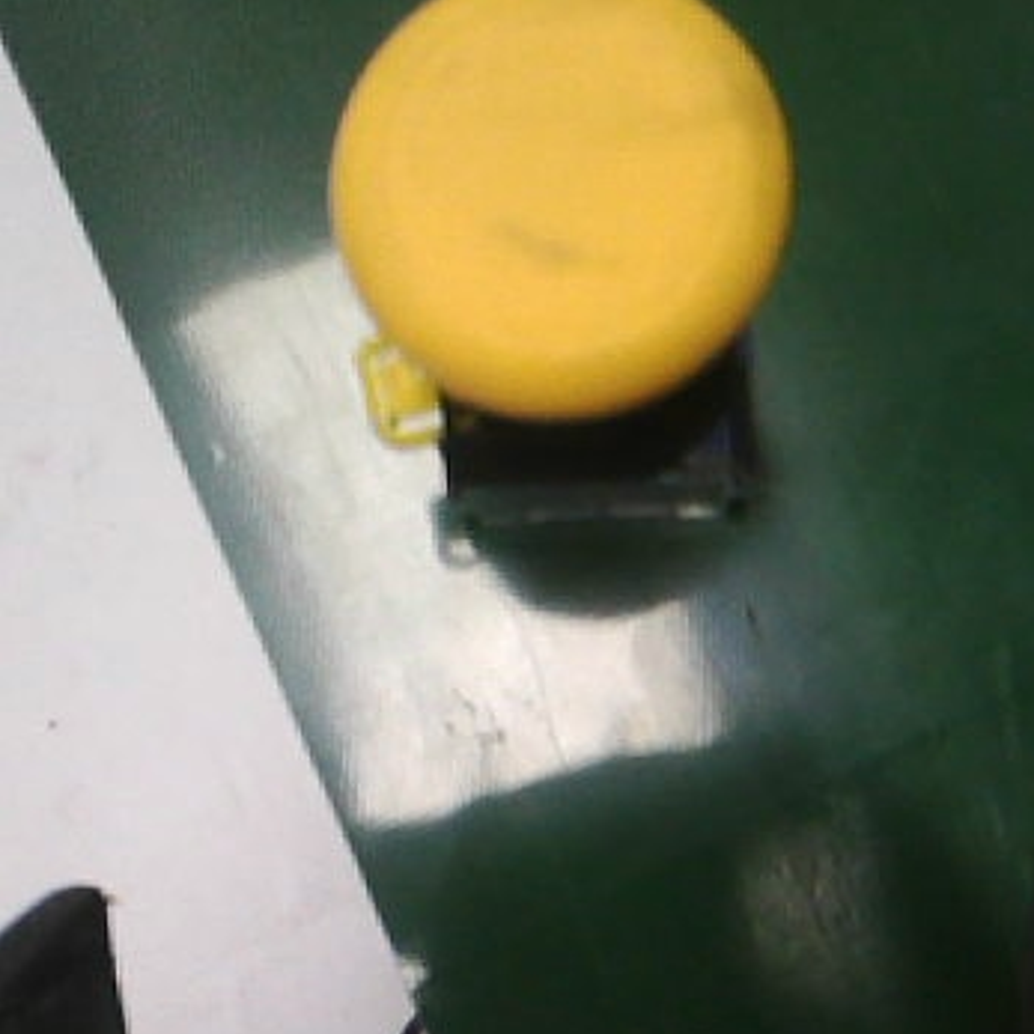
1. For a two-finger grasp, how wide is the yellow button seen at (564, 171)? In cm, please.
3.6 centimeters
2. Range to the yellow button seen at (564, 171)? In cm, please.
11.4 centimeters
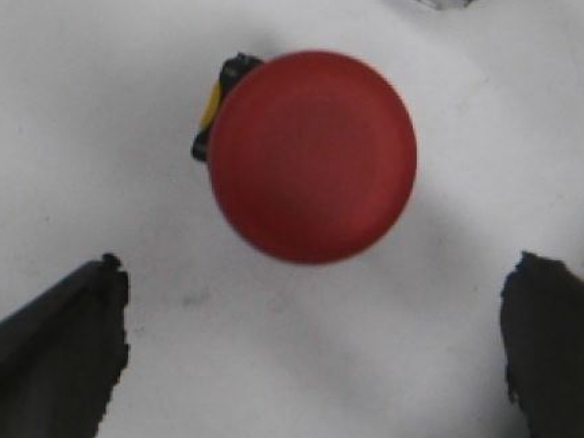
3. For a two-finger grasp, how wide is the round red button seen at (313, 147)? In cm, please.
3.8 centimeters
4. Range to the round red button seen at (313, 147)? In cm, please.
11.8 centimeters
